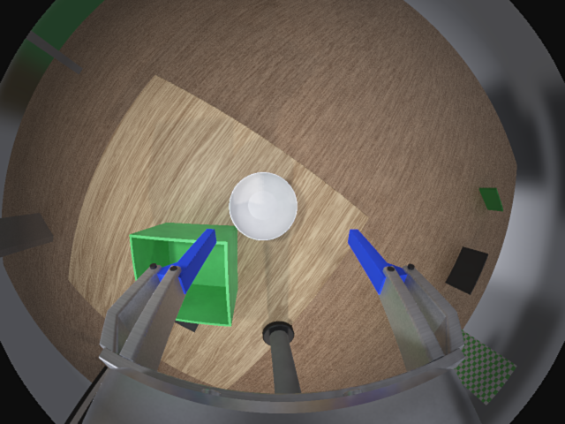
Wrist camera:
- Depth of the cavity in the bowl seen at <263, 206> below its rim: 5.0 cm
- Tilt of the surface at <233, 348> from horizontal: 0°
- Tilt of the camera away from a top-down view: 9°
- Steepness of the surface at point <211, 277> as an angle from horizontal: 0°
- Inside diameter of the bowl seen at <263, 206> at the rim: 13.7 cm
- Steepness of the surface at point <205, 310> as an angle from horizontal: 90°
